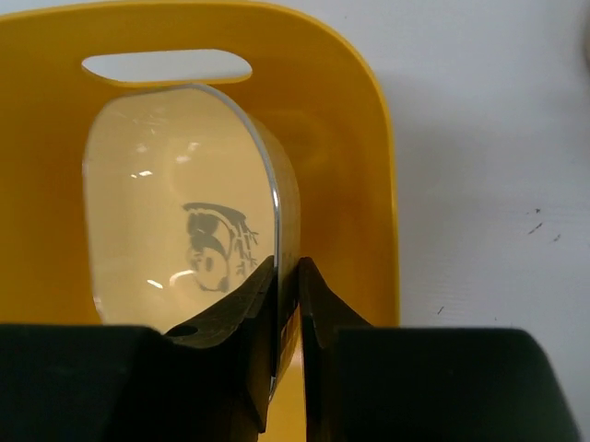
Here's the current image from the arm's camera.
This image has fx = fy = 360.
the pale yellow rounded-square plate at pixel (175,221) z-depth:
218 mm
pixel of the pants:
not in the image
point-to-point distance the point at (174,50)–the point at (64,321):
184 mm
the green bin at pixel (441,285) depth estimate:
not visible
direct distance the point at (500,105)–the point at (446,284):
120 mm
